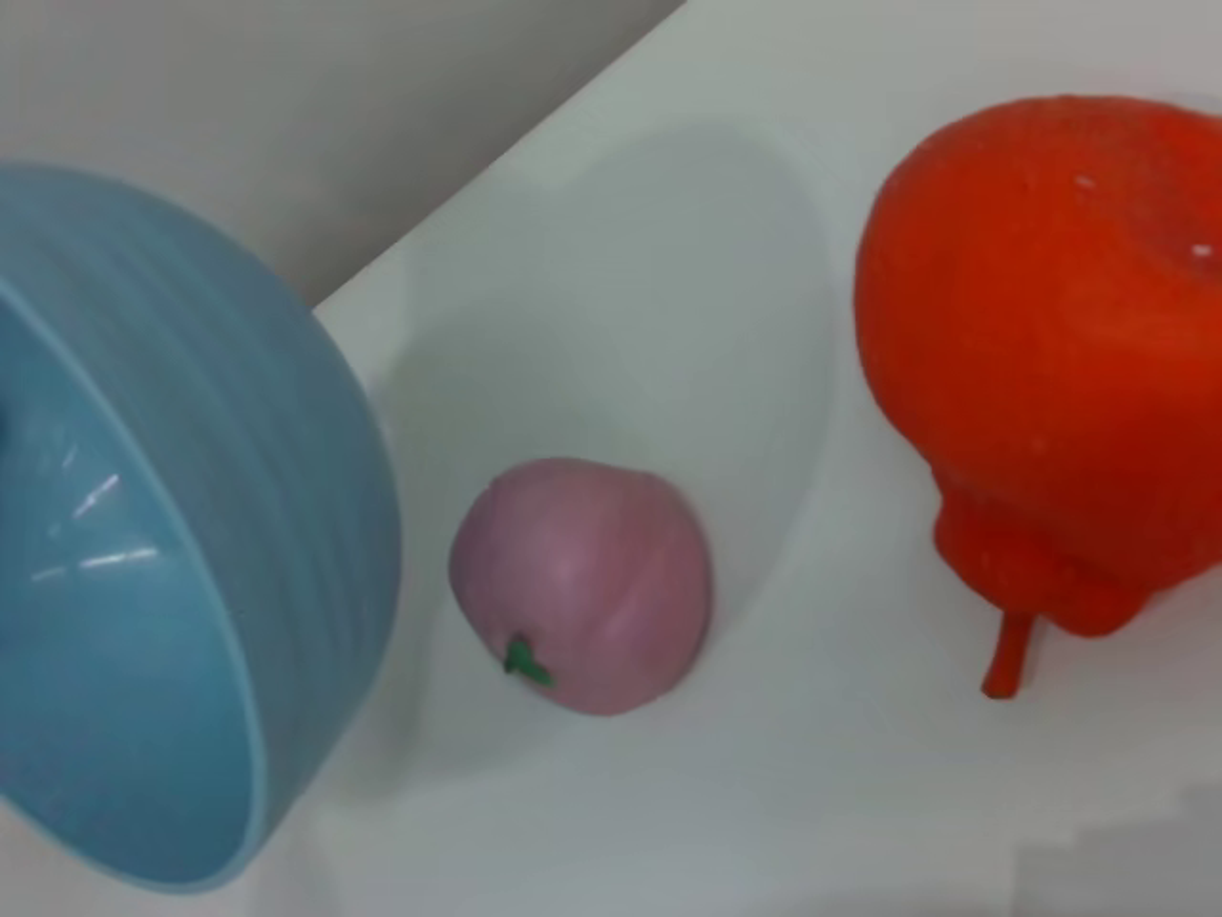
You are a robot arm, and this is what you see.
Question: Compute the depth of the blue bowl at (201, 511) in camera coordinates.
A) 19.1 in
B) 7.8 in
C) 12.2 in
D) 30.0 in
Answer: B

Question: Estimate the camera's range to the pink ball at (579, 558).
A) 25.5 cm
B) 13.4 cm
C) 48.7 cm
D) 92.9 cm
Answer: A

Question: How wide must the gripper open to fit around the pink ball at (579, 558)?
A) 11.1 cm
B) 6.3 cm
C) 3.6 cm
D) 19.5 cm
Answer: B

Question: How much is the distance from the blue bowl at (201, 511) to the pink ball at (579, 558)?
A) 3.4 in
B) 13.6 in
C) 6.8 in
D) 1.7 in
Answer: A

